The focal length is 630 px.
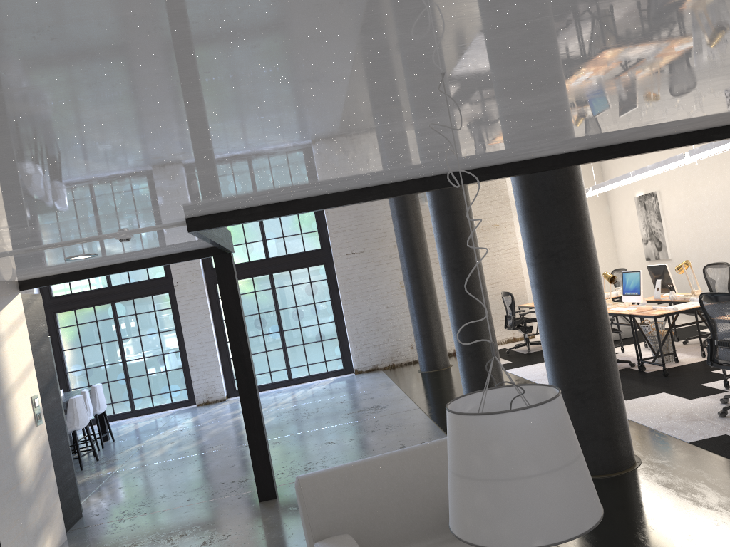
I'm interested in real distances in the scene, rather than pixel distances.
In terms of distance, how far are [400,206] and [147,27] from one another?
9.71 meters

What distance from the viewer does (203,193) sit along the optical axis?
298cm

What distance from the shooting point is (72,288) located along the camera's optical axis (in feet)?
39.1

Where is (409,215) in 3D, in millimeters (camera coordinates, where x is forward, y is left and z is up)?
(10802, -761, 1160)

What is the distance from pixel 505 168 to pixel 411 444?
3554 mm

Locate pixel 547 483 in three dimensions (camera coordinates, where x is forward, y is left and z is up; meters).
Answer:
(1.63, -0.47, -0.52)

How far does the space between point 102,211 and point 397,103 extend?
1649mm

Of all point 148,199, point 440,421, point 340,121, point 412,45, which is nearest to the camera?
point 412,45

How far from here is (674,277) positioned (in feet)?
35.6

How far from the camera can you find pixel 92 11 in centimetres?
109

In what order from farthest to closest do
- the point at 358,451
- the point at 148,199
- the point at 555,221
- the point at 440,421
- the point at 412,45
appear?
the point at 440,421
the point at 358,451
the point at 555,221
the point at 148,199
the point at 412,45

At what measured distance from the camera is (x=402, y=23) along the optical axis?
1.40 m

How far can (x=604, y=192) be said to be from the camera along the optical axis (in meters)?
12.6

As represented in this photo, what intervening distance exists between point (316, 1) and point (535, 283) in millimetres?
3927

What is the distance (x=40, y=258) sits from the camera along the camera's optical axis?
13.9ft

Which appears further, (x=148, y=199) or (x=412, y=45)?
(x=148, y=199)

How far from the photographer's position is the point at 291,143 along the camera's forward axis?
2324mm

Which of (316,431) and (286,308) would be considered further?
(286,308)

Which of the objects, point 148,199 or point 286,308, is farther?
point 286,308

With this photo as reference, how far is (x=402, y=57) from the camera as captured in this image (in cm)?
162

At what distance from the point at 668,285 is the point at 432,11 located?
8101 mm

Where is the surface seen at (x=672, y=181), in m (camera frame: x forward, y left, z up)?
(10.41, -5.07, 1.67)

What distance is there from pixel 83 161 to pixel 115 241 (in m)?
2.19
